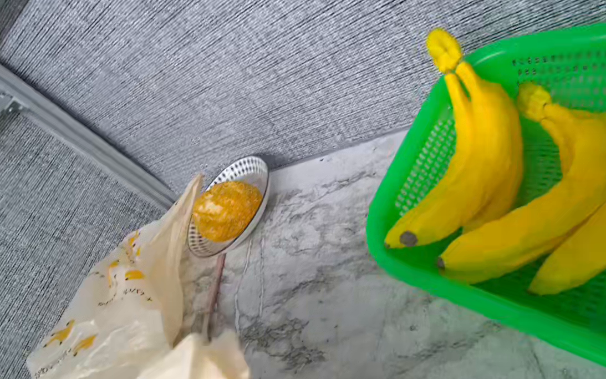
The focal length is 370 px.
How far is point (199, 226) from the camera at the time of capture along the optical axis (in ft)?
2.205

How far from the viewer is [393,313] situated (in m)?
0.414

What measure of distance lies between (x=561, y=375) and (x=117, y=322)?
56.4 cm

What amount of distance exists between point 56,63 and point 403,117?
0.654m

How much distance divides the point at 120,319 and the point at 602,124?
638mm

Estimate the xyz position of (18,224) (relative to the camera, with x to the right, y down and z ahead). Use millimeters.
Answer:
(-573, 68, 759)

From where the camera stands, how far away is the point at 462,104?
0.397 m

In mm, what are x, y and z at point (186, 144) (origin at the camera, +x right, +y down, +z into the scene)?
(-254, -89, 824)

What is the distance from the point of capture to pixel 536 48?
0.361 metres

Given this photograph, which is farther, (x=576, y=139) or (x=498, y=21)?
(x=498, y=21)

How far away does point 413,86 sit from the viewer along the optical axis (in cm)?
54.7

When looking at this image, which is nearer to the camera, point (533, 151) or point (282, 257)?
point (533, 151)

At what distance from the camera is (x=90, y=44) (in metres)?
0.669

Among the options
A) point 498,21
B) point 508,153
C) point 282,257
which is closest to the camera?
point 508,153

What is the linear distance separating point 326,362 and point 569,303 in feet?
0.838

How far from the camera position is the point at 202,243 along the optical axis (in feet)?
2.338

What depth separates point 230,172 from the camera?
2.539ft

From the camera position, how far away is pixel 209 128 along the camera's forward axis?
0.757m

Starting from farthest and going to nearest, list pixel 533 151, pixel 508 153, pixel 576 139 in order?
pixel 533 151 > pixel 508 153 > pixel 576 139

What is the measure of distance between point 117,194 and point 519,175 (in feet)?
2.871

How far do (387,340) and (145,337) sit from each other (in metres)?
0.355

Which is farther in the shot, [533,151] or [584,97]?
[533,151]

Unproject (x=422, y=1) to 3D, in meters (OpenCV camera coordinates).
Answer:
(0.142, -0.207, 0.452)
